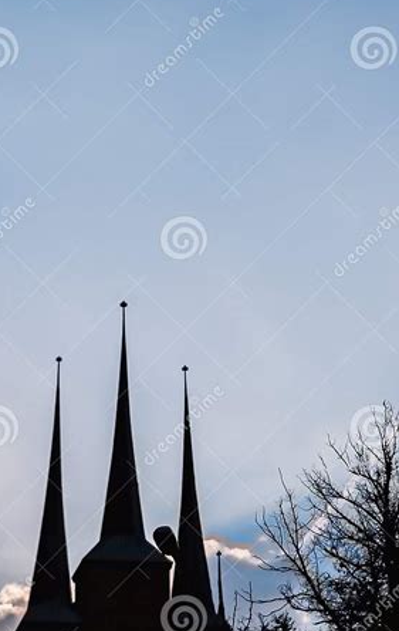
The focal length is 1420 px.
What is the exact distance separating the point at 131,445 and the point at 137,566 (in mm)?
5014

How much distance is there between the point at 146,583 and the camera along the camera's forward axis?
5255 cm

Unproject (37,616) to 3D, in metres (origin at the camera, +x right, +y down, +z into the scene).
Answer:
(-5.86, 10.89, 52.05)

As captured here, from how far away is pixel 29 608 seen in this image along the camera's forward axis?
5240 centimetres

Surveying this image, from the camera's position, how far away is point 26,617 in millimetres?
52123

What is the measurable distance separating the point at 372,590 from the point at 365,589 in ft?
0.40

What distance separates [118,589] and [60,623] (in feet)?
7.89

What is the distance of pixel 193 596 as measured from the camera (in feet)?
174

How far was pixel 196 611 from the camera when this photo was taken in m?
53.0

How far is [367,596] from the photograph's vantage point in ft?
78.3

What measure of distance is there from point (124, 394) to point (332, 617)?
1294 inches

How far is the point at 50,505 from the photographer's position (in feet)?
177

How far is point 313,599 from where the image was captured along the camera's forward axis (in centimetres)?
2454

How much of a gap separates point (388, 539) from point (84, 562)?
30133mm

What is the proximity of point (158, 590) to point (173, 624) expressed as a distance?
5.04 feet

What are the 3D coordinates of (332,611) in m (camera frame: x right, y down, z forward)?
(2.22, 4.92, 23.73)

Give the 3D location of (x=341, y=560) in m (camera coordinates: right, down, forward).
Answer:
(2.46, 4.25, 24.71)

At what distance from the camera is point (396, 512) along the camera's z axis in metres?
25.1
